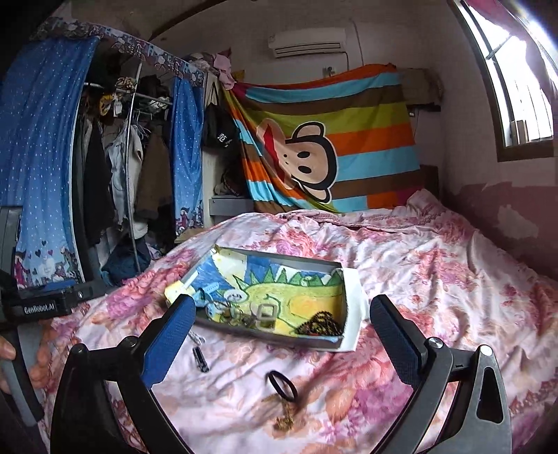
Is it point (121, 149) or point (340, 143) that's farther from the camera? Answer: Point (340, 143)
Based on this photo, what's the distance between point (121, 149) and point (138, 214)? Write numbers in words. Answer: Forty centimetres
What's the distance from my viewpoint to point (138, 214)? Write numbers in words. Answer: Ninety-six centimetres
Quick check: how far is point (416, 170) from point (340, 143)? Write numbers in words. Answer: Sixty-seven centimetres
